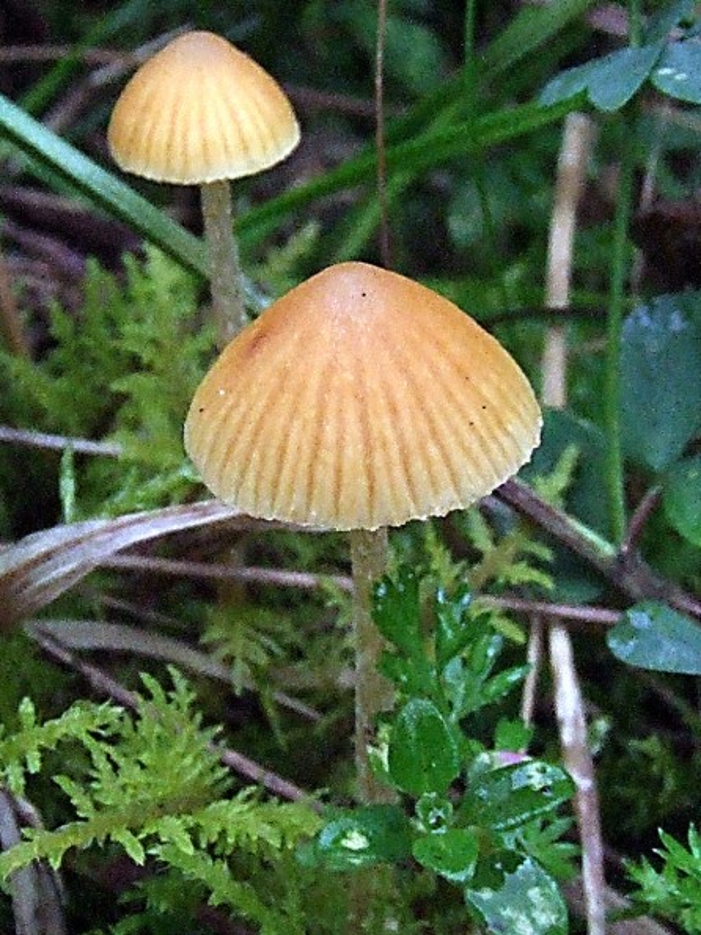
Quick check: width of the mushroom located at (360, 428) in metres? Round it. 0.02
